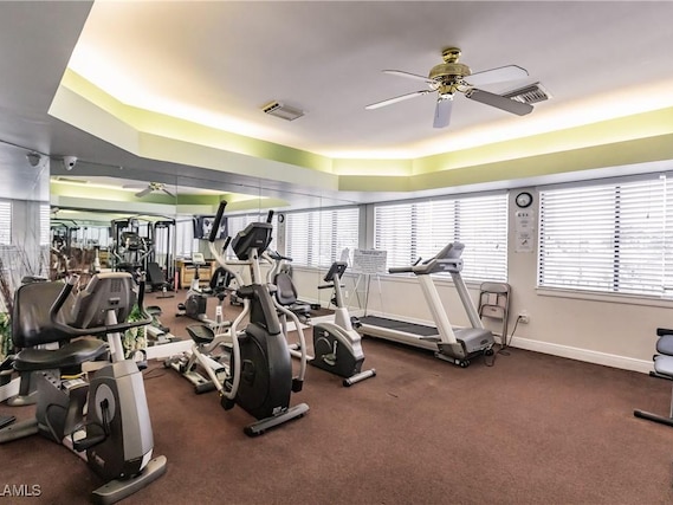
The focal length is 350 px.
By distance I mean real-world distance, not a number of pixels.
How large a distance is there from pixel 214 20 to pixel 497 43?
6.13ft

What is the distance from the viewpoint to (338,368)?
3740 mm

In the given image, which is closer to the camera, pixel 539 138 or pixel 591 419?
pixel 591 419

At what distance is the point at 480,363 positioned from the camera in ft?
14.1

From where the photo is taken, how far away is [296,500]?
1921 mm

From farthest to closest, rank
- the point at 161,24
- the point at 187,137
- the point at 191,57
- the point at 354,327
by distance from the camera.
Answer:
the point at 354,327 > the point at 187,137 > the point at 191,57 > the point at 161,24

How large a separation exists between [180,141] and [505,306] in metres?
4.75

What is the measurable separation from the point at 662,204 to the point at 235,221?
5.17 meters

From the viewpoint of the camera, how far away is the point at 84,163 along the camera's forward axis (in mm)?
3781

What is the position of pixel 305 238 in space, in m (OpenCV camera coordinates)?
(-0.55, -0.25, 6.35)

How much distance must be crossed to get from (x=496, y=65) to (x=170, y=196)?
3.91 meters

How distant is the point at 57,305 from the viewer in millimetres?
1737

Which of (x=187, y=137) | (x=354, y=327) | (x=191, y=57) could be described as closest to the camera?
(x=191, y=57)

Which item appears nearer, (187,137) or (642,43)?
(642,43)

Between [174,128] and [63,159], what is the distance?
1.11 meters

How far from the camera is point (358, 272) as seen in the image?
6.42m

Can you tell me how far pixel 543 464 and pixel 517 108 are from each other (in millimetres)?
2478

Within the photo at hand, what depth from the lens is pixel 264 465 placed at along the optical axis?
7.26 feet

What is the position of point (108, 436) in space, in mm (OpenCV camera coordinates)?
(-1256, 1016, 1948)

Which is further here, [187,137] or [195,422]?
[187,137]

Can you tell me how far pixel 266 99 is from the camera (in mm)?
3430

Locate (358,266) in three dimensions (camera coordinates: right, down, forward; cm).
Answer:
(41, 26, 635)

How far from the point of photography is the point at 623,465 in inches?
90.5
